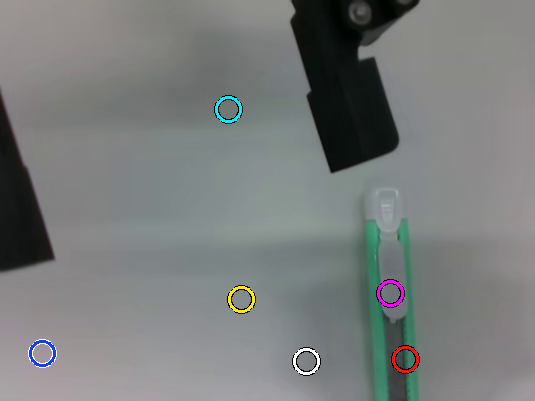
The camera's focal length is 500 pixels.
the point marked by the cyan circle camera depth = 20.7 cm
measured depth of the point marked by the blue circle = 18.7 cm
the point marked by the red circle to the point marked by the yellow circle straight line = 6.5 cm
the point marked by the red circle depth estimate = 18.8 cm
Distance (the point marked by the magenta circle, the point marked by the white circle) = 4.0 cm
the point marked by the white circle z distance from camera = 19.1 cm
